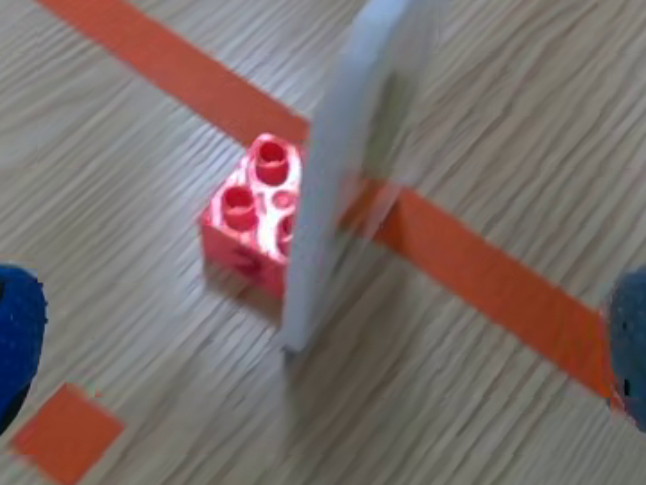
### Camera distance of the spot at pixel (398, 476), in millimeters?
about 162 millimeters

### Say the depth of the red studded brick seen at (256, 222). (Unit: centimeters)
about 17.1 centimeters

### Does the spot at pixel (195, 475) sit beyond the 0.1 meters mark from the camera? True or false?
true

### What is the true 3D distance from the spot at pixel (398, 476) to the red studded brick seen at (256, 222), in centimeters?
about 6.8 centimeters

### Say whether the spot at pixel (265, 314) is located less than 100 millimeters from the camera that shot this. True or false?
false

